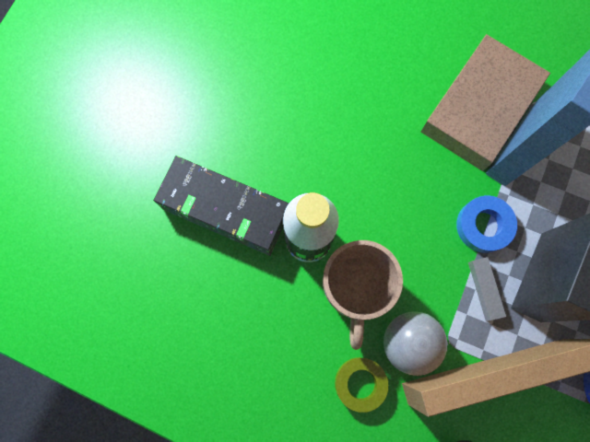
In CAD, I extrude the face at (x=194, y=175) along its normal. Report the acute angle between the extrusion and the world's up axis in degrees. 0
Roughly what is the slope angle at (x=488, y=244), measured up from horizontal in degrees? 1
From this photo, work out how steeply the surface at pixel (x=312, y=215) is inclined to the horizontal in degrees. 0
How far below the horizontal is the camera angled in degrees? 79
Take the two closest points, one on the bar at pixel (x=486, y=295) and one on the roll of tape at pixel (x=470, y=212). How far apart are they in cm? 0.7
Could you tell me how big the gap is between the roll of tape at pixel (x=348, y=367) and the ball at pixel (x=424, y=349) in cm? 1.2
